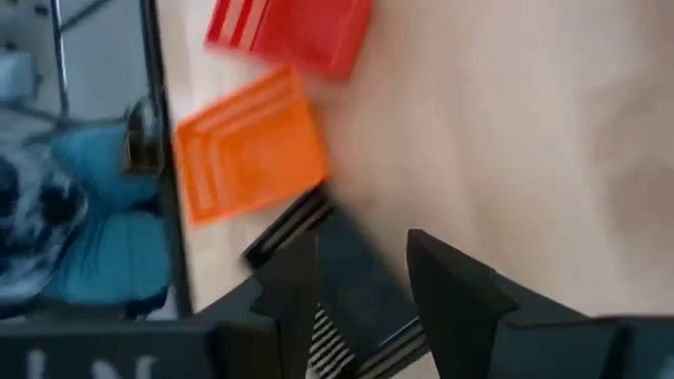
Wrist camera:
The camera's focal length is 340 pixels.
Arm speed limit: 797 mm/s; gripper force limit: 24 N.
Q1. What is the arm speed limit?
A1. The arm speed limit is 797 mm/s.

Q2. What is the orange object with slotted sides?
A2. A plastic basket

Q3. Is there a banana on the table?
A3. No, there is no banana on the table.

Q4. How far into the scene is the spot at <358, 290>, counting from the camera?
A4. 32.7 centimeters.

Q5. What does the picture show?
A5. A blurry view past dark gripper fingers shows a red basket, an orange basket and a black slotted object on a light wooden surface, with blue items off to the left.

